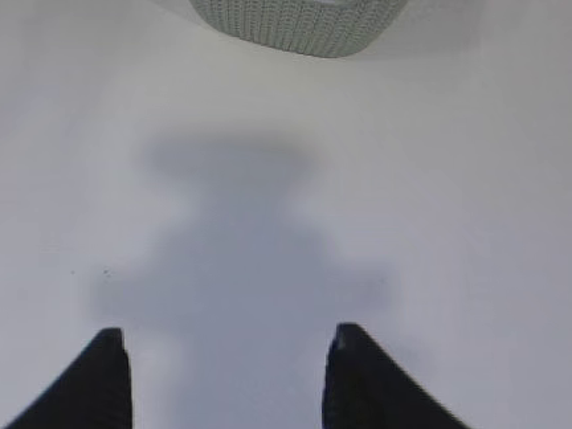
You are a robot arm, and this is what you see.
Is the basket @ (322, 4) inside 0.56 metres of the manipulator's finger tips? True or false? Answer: True
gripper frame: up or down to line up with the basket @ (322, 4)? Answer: Up
